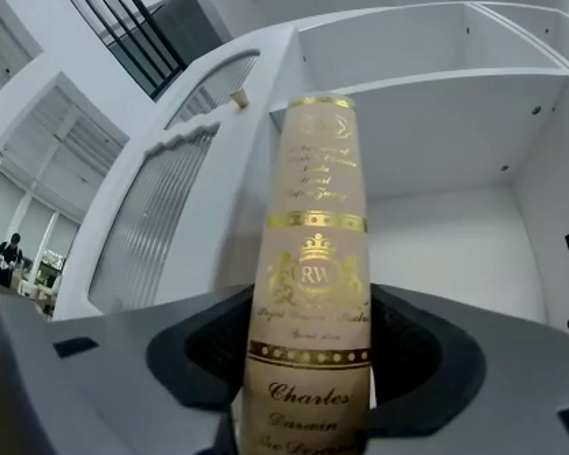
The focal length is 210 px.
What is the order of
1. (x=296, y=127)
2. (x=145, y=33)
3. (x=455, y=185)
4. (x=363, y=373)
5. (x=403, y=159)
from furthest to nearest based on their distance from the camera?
1. (x=145, y=33)
2. (x=455, y=185)
3. (x=403, y=159)
4. (x=296, y=127)
5. (x=363, y=373)

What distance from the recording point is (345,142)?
92mm

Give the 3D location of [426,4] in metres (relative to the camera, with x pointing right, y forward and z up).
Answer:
(0.279, 0.203, 0.442)

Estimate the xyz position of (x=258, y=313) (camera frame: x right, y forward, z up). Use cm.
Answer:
(-1.1, 8.4, -3.5)

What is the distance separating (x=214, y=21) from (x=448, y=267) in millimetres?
3740

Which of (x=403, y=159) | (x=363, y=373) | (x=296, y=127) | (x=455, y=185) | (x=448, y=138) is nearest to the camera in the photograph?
(x=363, y=373)

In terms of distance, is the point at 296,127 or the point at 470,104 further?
the point at 470,104

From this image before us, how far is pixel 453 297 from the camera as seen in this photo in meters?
0.256

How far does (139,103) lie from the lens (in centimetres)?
144.0

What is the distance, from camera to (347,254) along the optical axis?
0.081 meters

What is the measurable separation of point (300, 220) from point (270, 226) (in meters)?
0.015

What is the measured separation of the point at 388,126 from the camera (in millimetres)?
207

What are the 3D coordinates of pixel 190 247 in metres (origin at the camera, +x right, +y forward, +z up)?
(-0.076, 0.165, -0.018)

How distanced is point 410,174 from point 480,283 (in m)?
0.212

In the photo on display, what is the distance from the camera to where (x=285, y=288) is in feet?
0.262

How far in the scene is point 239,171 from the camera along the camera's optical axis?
178mm

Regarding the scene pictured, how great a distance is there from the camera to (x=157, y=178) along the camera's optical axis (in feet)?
0.865

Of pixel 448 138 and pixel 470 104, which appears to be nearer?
pixel 470 104

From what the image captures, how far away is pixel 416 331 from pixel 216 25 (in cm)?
375.6

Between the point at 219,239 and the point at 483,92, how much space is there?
0.992 feet

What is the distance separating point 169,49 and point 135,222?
275.8 centimetres

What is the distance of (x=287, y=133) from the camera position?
98 millimetres
